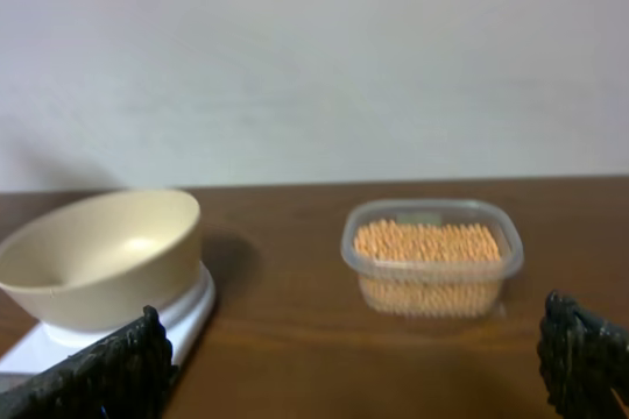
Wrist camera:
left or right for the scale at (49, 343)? Left.
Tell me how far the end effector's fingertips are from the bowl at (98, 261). About 39.8 cm.
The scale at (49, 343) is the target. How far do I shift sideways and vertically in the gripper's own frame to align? Left by 25.8 cm / down by 17.3 cm.
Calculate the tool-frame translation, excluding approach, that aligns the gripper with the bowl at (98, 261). Left by 26.2 cm / down by 14.5 cm.
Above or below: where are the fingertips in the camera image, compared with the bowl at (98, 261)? Below.
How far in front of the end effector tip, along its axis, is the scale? About 17.3 cm.
